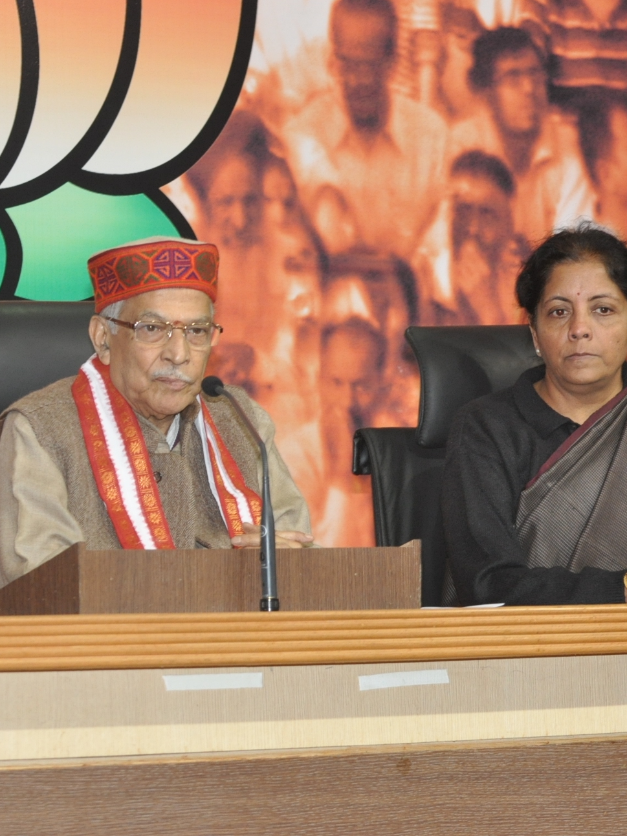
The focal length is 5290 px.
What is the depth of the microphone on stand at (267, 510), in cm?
625.4
